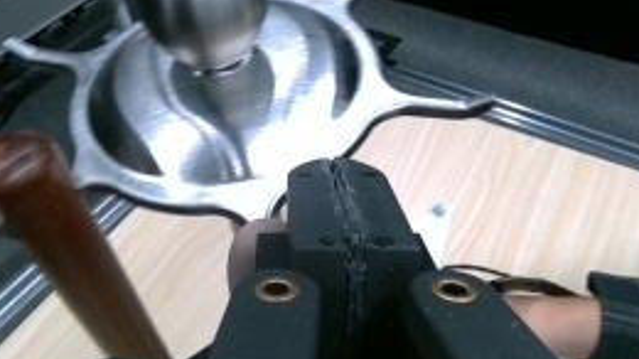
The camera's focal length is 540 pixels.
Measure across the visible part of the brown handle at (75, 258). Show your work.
Actual size ~ 1.4 cm
Opposite edges: (50, 278), (105, 237)
Size in pixels = sqrt((105 - 50)**2 + (278 - 237)**2) = 69 px
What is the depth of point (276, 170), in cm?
13.3
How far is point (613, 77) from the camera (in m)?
1.519
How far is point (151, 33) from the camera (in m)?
0.125
